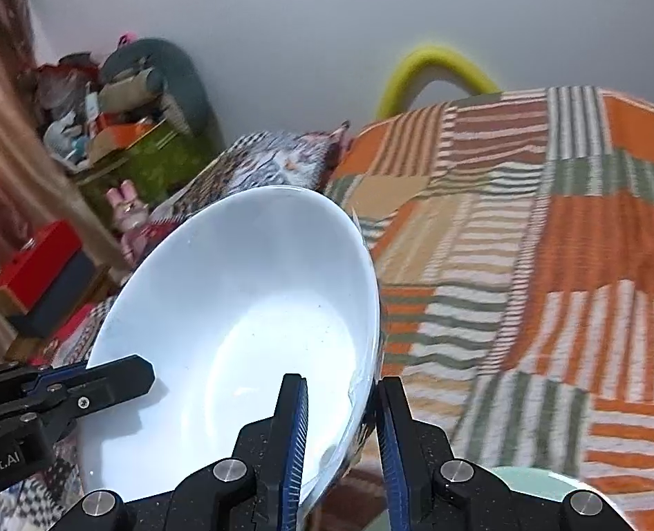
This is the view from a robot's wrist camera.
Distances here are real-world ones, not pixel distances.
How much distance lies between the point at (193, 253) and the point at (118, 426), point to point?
I get 0.084 meters.
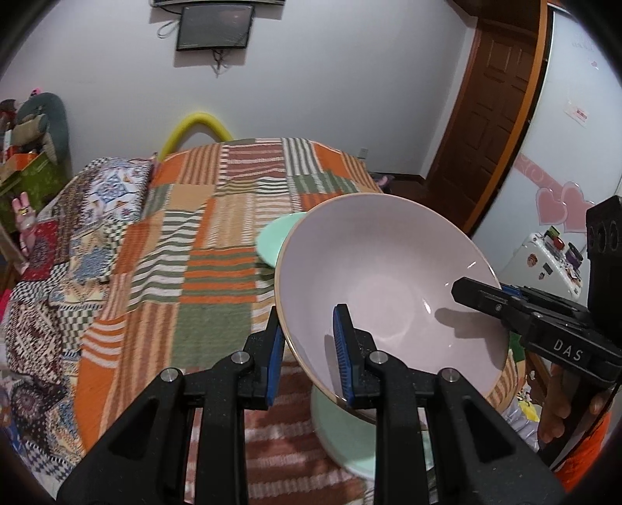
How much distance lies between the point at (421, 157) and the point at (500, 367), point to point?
I get 2.514 meters.
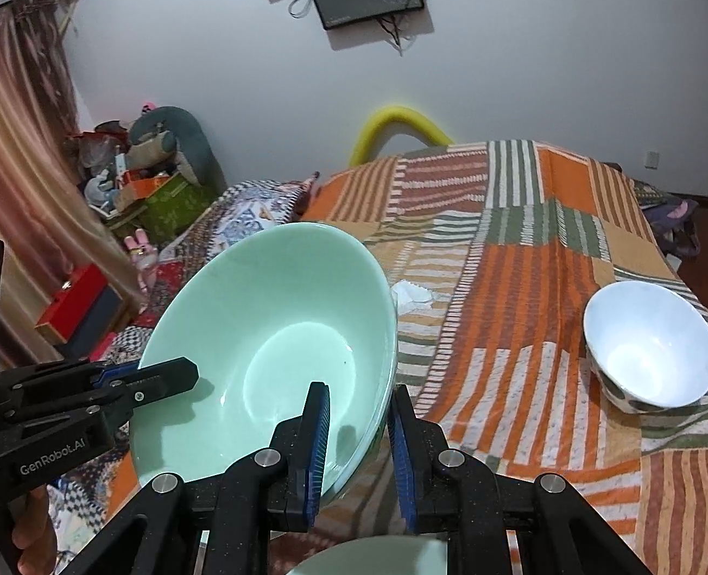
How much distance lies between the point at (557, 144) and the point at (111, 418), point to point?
I get 1.635 meters.
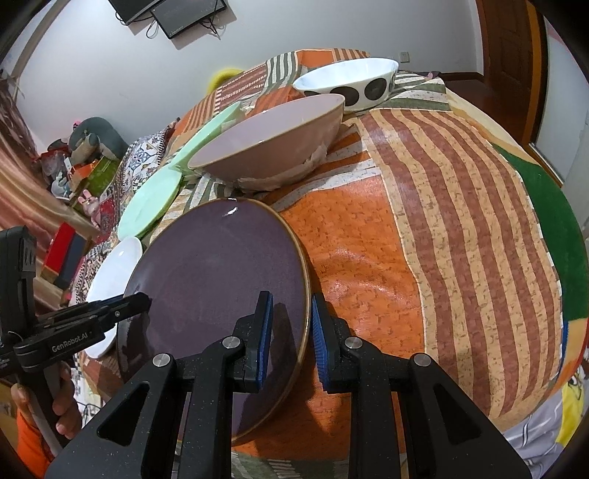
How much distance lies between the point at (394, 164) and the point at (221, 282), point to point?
I get 0.157 meters.
